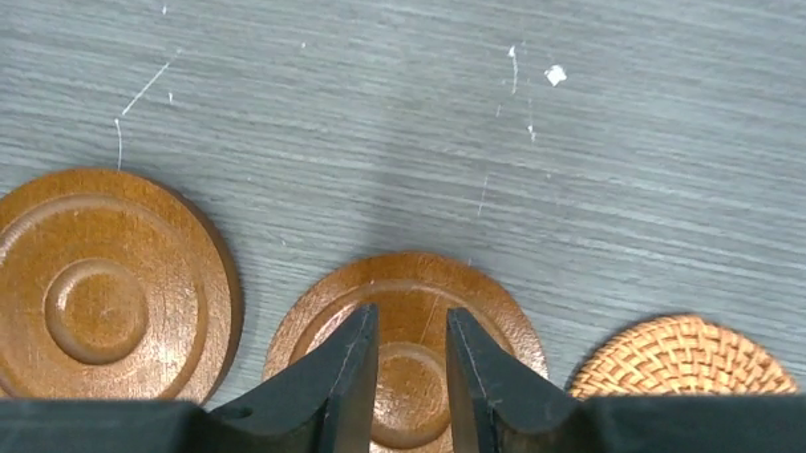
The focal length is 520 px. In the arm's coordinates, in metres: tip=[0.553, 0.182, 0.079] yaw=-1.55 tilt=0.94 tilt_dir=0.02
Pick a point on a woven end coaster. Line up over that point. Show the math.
Woven end coaster: pixel (668, 355)
Spot straight below the gripper: (411, 310)
Gap right in the image: about 0.099 m
Gap up in the image: about -0.018 m
Image right, in the arm's axes = (cos(yaw), sin(yaw)) = (cos(-1.55), sin(-1.55)) = (0.021, -1.000)
Image up, in the arm's axes = (-sin(yaw), cos(yaw)) = (1.000, 0.021)
Move = gap right * image right + gap up * image up = 0.099 * (0.021, -1.000) + (-0.018) * (1.000, 0.021) = (-0.016, -0.099) m
Target = tip + move = (0.553, 0.182) + (-0.016, -0.099) = (0.537, 0.083) m
Distance to move = sqrt((-0.016)^2 + (-0.099)^2) = 0.100 m
Lined up already (within 0.02 m)? 0.100 >= 0.02, so no
